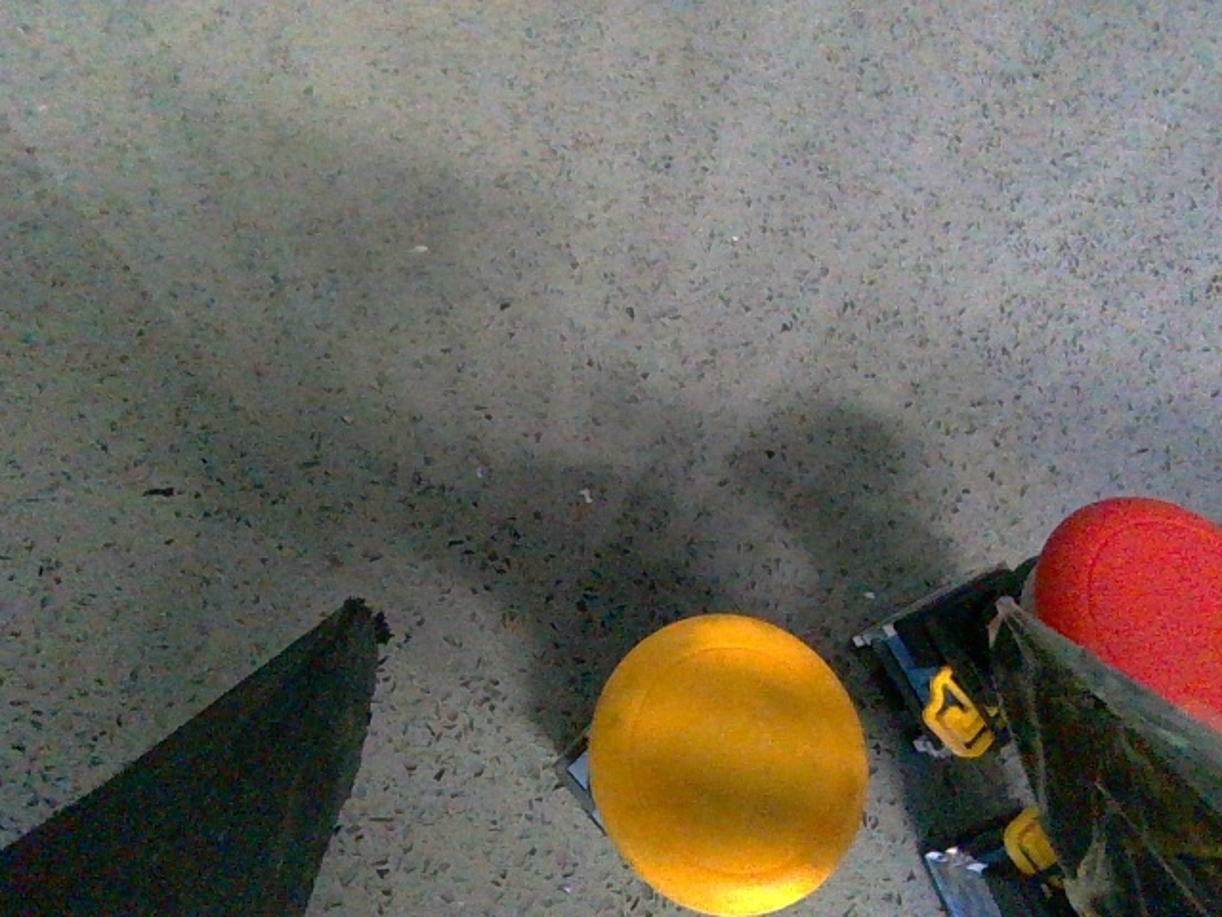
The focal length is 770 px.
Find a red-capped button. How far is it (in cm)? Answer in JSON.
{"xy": [1140, 597], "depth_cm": 11.0}
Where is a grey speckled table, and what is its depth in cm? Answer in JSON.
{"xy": [573, 249], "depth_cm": 22.0}
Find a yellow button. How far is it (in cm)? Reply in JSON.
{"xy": [726, 761], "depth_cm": 9.7}
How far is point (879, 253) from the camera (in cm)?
22.8
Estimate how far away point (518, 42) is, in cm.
25.2
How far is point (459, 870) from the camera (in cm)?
15.8
